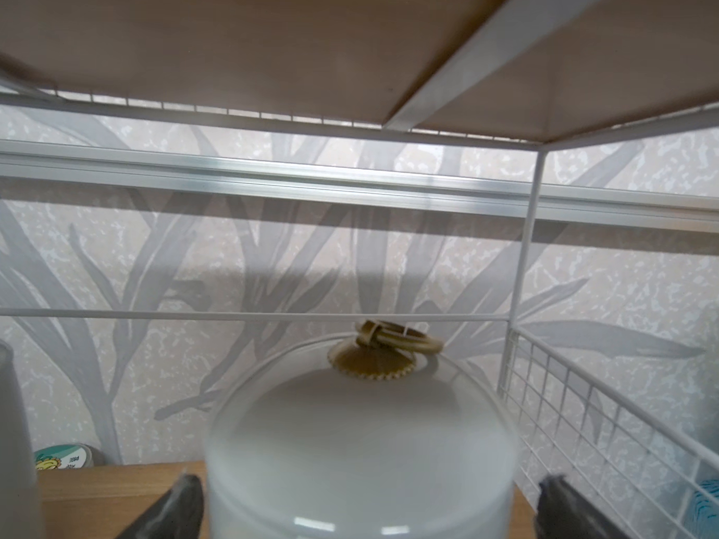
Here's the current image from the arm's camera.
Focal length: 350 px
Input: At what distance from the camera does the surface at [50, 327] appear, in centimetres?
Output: 38.9 cm or so.
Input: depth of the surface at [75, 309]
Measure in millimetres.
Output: 383 mm or so.
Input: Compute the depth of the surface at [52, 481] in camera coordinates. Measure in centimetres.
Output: I'd estimate 16.5 cm.
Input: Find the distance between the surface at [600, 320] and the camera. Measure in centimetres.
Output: Approximately 37.2 cm.
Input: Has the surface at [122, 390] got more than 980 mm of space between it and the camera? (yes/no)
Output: No
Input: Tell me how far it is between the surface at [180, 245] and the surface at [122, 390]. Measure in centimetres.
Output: About 17.7 cm, straight-line.
